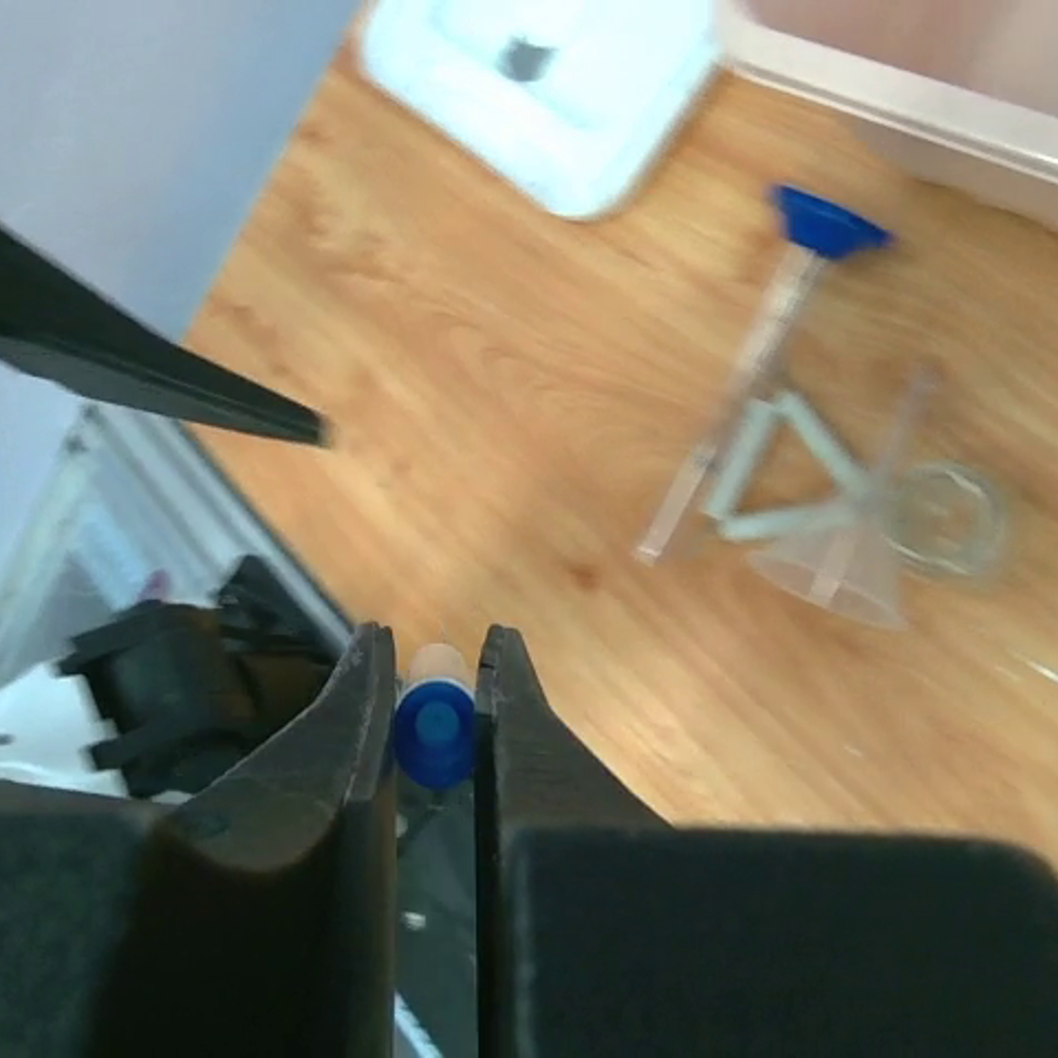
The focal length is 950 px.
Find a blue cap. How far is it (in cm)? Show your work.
Pixel: (435, 717)
Edges: (434, 679), (434, 787)
Size in pixels = 787 - 679 = 108 px
Real size ≈ 1.3 cm
Distance = focal length × real size / size in pixels = 950 × 1.3 / 108 = 11.4 cm
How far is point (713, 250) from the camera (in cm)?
43.6
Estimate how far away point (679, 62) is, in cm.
44.4
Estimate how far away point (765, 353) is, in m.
0.416
